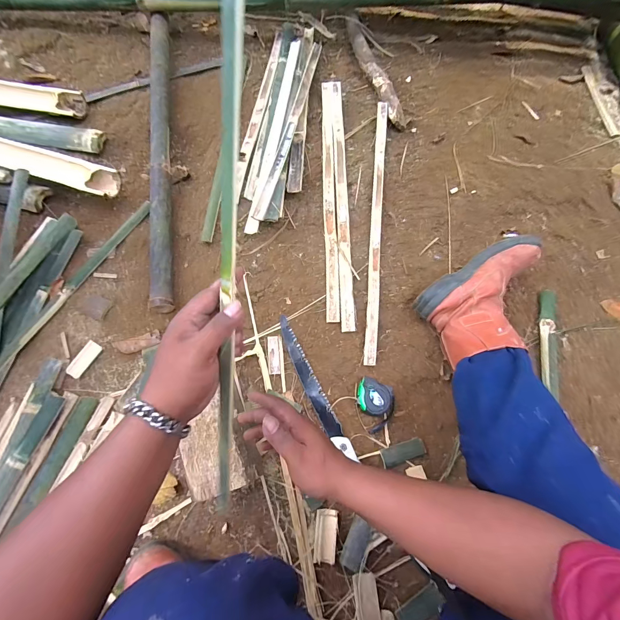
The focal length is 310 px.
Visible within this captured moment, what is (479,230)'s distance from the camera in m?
0.806

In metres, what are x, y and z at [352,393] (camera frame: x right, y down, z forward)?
(0.092, 0.181, 0.678)

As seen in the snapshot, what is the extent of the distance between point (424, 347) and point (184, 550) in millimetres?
636

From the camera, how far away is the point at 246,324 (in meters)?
0.722

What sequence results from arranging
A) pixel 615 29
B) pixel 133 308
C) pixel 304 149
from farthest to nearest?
pixel 615 29 > pixel 304 149 > pixel 133 308

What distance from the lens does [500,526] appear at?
0.975ft

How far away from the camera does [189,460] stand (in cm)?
52.6

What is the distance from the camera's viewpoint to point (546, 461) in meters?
0.413

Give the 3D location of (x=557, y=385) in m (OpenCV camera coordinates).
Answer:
(0.536, 0.163, 0.677)

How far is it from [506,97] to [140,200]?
1.204m

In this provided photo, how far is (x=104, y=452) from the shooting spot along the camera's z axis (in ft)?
0.854

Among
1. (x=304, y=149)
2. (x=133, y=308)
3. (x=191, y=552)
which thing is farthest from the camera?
(x=304, y=149)

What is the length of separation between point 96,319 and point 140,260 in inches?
6.72

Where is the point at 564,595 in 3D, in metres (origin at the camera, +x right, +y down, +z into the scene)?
(0.192, 0.215, 0.235)

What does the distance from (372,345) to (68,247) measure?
2.552 feet

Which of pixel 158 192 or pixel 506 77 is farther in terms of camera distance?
pixel 506 77

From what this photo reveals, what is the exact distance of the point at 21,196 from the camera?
0.769 meters

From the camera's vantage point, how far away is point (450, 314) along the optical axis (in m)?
0.657

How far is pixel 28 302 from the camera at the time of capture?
0.721 m

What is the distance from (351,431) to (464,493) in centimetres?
34.1

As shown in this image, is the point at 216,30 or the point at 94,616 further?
the point at 216,30

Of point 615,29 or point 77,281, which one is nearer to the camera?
point 77,281

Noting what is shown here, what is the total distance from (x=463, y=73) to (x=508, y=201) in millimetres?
575
